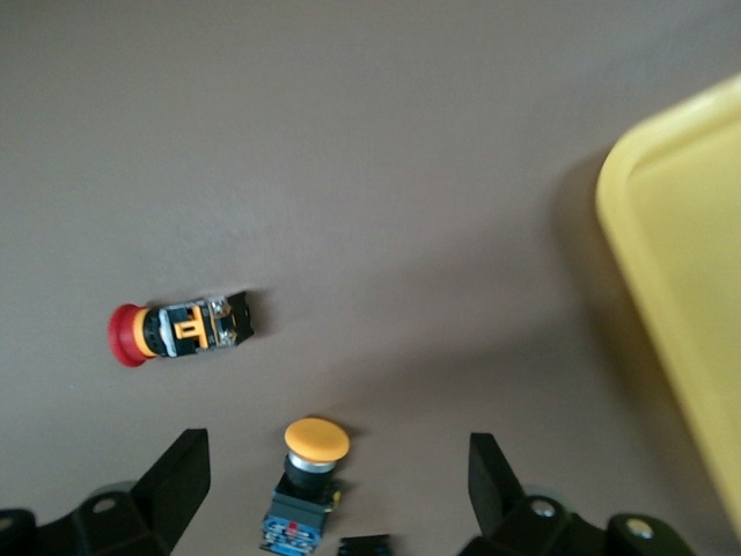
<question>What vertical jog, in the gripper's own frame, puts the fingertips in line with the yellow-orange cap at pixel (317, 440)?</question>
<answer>The TCP, moving up or down in the gripper's own frame to center on the yellow-orange cap at pixel (317, 440), needs to go 48 millimetres down.</answer>
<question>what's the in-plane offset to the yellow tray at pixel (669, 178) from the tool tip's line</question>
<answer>Aligning the claw with the yellow tray at pixel (669, 178) in the end effector's frame takes 184 millimetres right and 107 millimetres up.</answer>
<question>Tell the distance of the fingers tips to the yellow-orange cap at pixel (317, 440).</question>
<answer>The yellow-orange cap at pixel (317, 440) is located 112 millimetres from the end effector's fingertips.</answer>
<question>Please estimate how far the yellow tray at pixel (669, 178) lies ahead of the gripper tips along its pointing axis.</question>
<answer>The remaining forward travel before the fingers are even with the yellow tray at pixel (669, 178) is 106 millimetres.</answer>
